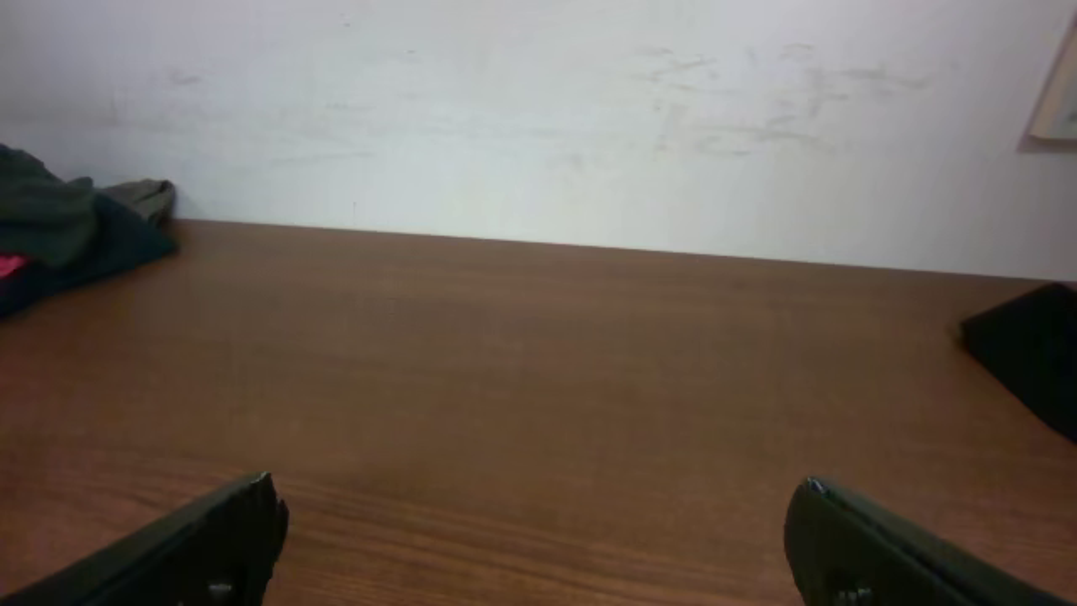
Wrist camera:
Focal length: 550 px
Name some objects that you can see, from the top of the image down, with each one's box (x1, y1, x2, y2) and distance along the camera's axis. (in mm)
dark green cloth: [0, 145, 99, 268]; 505 mm
black cloth: [0, 195, 177, 318]; 573 mm

